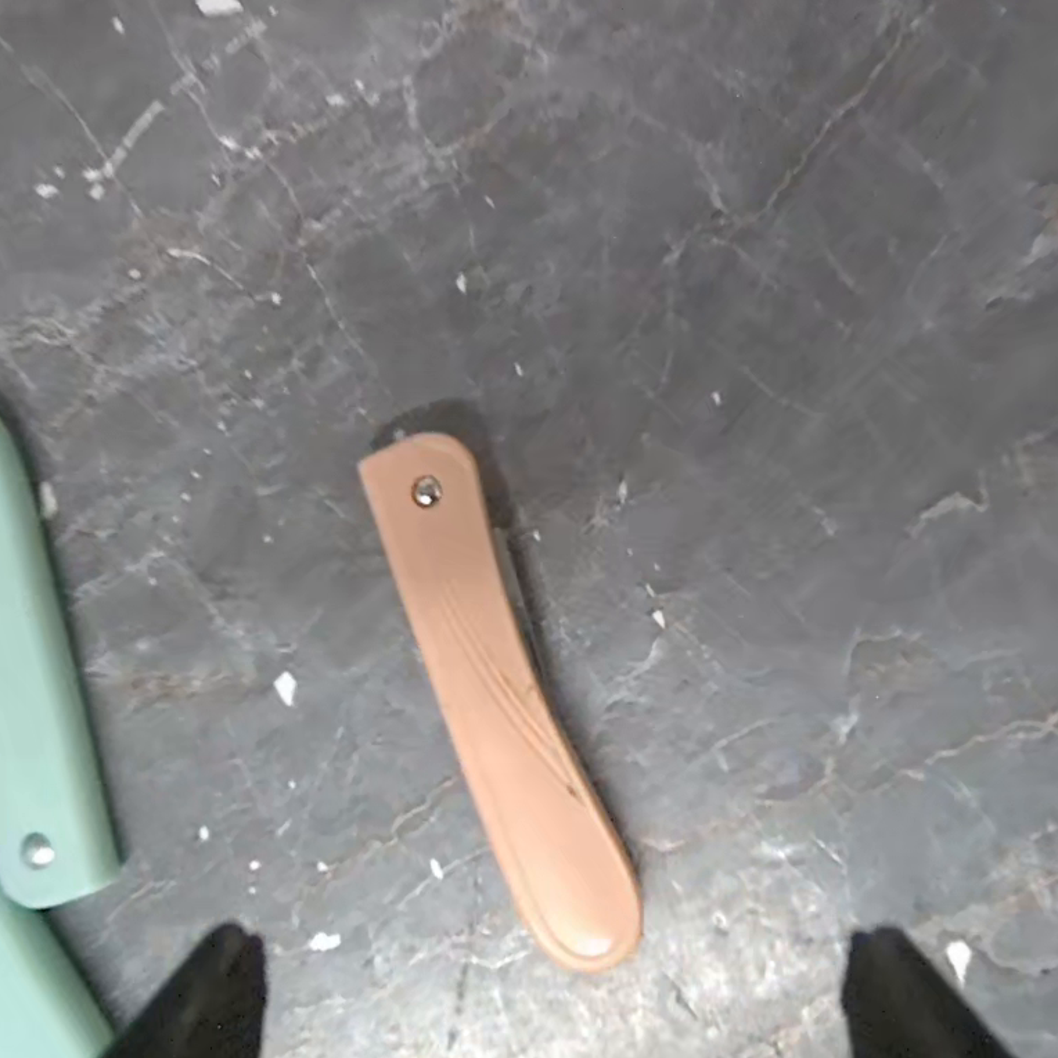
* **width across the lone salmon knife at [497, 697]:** 2 centimeters
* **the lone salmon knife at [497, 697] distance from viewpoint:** 17 centimeters
